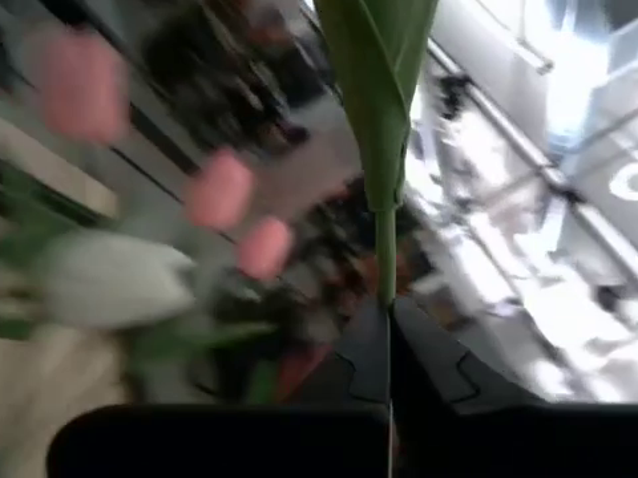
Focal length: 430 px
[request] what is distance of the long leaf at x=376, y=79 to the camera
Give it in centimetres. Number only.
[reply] 9.8
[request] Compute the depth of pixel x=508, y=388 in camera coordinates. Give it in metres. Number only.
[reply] 0.061
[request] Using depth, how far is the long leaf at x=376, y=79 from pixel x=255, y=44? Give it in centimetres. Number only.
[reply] 499.8
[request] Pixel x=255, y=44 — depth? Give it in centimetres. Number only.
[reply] 461.9
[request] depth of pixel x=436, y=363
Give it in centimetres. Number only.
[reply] 6.9
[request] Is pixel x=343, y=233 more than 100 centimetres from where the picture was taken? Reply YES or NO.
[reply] YES.
